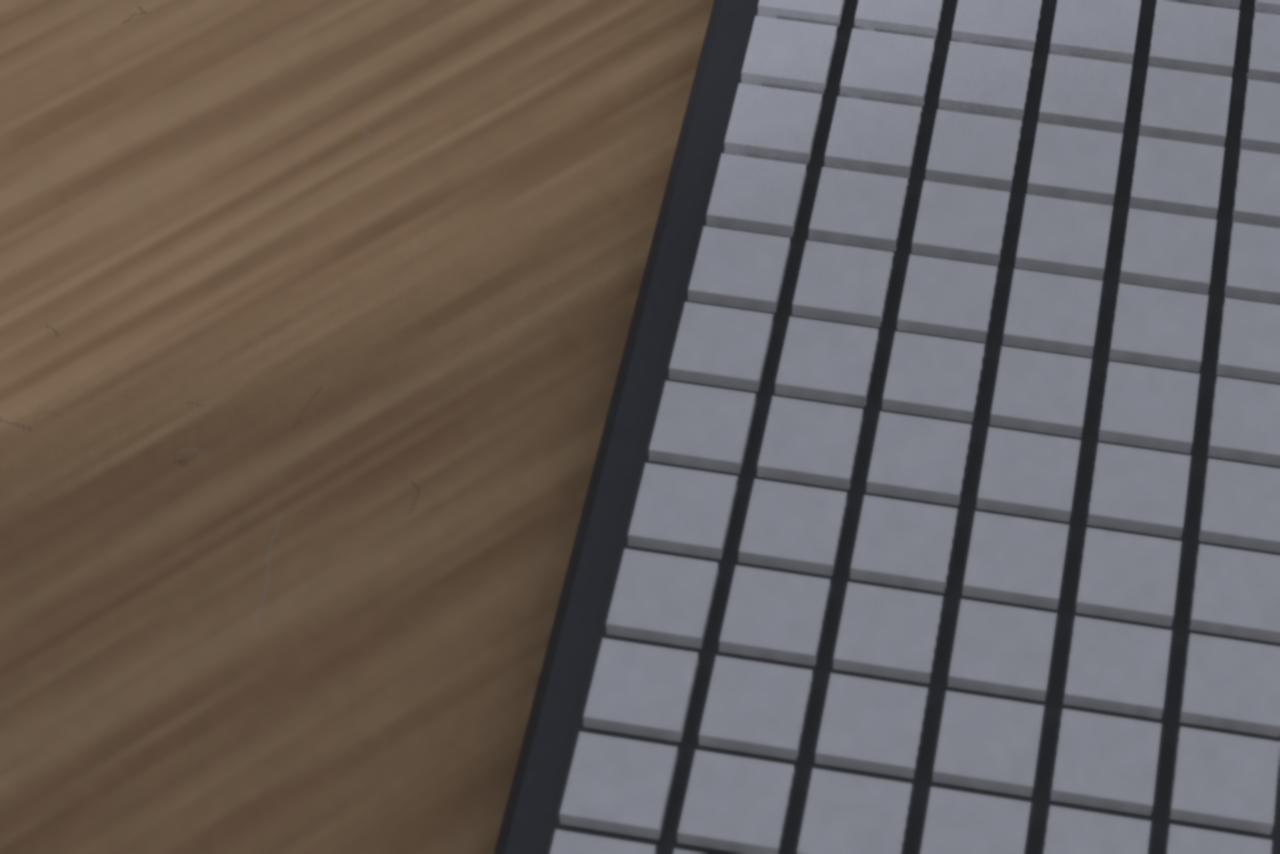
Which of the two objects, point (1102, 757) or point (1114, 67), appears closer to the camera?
point (1102, 757)

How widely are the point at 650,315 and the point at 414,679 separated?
0.082m

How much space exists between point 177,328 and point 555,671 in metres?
0.114

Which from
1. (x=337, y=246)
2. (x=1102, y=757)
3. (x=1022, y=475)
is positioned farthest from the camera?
(x=337, y=246)

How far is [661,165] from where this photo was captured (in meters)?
0.639

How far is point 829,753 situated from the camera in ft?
1.742

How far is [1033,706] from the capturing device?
537mm

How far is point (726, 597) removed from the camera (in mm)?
555

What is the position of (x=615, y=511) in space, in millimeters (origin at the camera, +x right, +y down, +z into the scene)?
(-4, 14, 567)

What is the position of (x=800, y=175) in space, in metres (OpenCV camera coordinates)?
(0.030, -0.047, 0.614)

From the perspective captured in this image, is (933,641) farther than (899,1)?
No

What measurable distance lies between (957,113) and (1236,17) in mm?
61

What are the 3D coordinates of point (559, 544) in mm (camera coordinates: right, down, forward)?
(-14, 21, 580)

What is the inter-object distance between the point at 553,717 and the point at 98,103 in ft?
0.598

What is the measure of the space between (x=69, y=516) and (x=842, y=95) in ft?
0.547

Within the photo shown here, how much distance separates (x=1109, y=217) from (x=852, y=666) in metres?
0.112

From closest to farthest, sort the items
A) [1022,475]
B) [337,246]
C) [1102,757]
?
[1102,757] → [1022,475] → [337,246]

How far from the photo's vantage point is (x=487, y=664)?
22.17 inches

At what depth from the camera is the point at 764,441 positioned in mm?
573

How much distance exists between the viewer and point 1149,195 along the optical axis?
61.0 centimetres

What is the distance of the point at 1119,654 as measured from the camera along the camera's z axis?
543mm

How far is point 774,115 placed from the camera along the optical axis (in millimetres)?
624
